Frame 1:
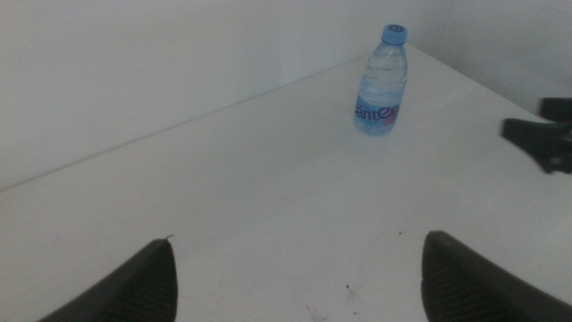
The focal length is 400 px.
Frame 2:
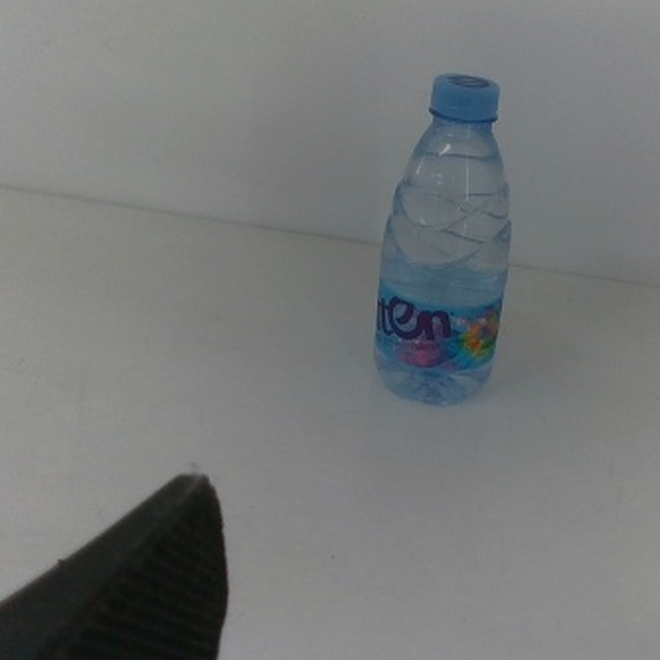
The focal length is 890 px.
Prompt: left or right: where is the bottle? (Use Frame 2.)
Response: right

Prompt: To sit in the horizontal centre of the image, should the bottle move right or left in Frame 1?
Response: left

